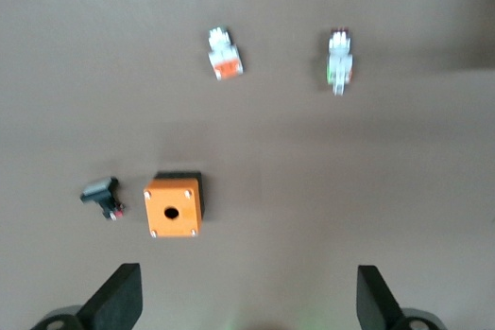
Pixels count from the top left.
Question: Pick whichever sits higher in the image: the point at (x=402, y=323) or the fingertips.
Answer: the fingertips

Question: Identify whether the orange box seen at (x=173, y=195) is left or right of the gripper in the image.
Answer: left

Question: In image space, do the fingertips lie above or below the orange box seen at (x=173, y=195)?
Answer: below

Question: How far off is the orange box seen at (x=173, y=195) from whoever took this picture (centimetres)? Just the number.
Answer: 52.1

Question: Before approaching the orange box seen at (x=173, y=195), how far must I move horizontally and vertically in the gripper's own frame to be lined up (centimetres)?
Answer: left 13.1 / down 3.6

